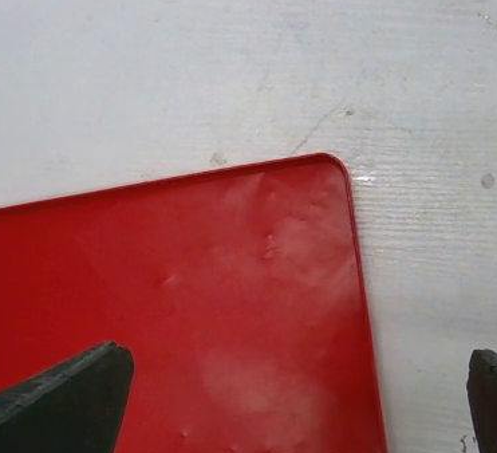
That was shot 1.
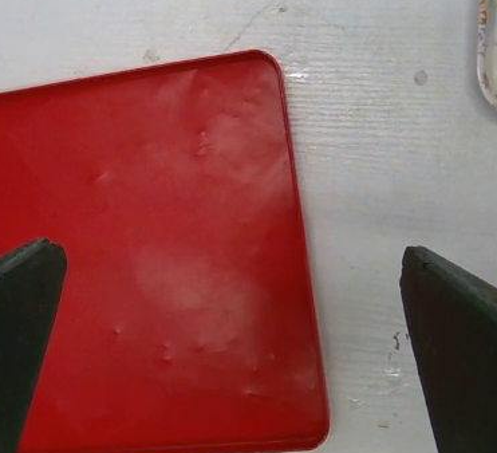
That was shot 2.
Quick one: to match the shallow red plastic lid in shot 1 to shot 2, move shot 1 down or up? up
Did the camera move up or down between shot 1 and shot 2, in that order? down
